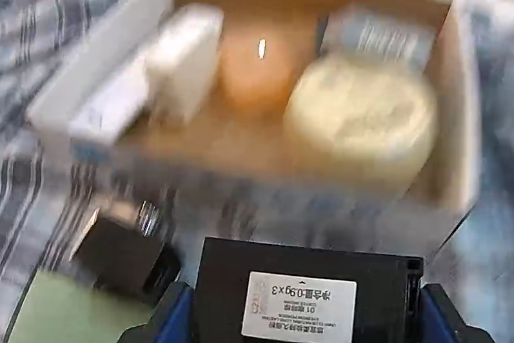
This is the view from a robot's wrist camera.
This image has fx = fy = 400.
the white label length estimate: 31 mm.
